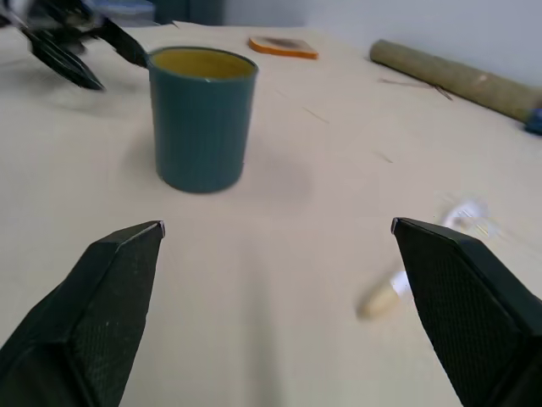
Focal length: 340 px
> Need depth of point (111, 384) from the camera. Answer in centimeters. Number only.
6.6
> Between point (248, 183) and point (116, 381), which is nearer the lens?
point (116, 381)
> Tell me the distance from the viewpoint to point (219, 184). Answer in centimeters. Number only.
27.7
